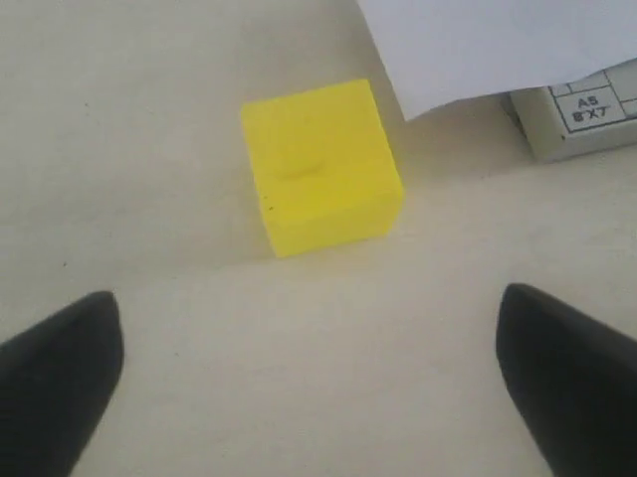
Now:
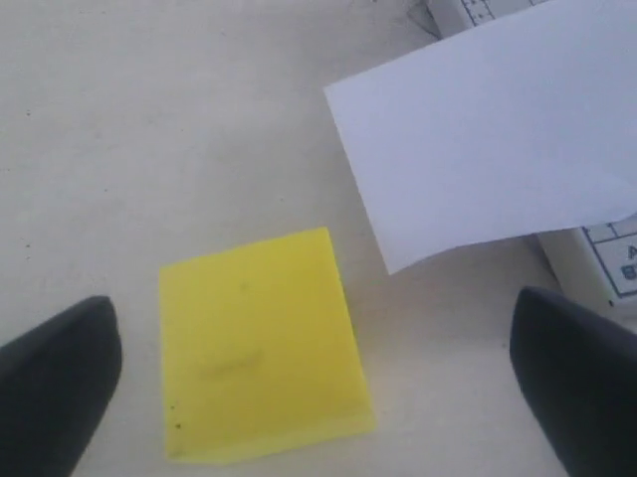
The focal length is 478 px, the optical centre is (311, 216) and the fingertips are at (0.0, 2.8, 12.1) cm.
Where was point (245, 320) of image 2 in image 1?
[310, 142]
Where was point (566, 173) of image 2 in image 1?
[540, 45]
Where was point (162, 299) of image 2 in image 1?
[247, 129]
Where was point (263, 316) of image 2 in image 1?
[323, 140]
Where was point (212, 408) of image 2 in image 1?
[293, 197]
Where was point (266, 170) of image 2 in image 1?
[293, 48]
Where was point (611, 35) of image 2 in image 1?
out of view
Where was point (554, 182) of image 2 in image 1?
[530, 52]
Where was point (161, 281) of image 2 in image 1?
[245, 116]
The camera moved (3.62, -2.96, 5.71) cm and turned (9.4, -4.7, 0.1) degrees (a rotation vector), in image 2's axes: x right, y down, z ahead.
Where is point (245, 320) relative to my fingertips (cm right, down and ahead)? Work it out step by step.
In image 1: (310, 142)
Lens distortion: small
With the camera's turn undone = (310, 142) rotated by (-9.4, 4.7, -0.1) degrees = (349, 221)
Shift in x = 349 - 245 = 104 px
Pixels from centre = 349 - 311 = 38 px
Depth = (focal length * move right - pixels from centre * move ahead) / shift = (478 * 3.62 - 38 * 5.71) / 104 = (1730.36 - 216.98) / 104 = 1513.38 / 104 = 14.6 cm
Right of the camera = (x - centre x) * depth / focal length = (245 - 311) * 14.6 / 478 = -2.0 cm
Down from the camera = (y - centre y) * depth / focal length = (320 - 216) * 14.6 / 478 = 3.2 cm
From the fingertips = (right, down, depth) - fingertips = (-2.0, 3.2, 14.6) - (0.0, 2.8, 12.1) = (-2.0, 0.4, 2.5) cm
Between the fingers? no
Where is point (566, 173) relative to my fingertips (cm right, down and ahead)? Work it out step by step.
In image 1: (540, 45)
Lens distortion: small
With the camera's turn undone = (540, 45) rotated by (-9.4, 4.7, -0.1) degrees = (578, 124)
Shift in y = 124 - 173 = -49 px
Pixels from centre = 124 - 216 = -92 px
Depth = (focal length * move down - pixels from centre * move ahead) / shift = (478 * (-2.96) - (-92) * 5.71) / (-49) = (-1414.88 - (-525.32)) / (-49) = -889.56 / (-49) = 18.2 cm
Right of the camera ≈ 9.6 cm
Down from the camera ≈ -1.6 cm
From the fingertips = (right, down, depth) - fingertips = (9.6, -1.6, 18.2) - (0.0, 2.8, 12.1) = (9.6, -4.4, 6.1) cm
Between the fingers? no
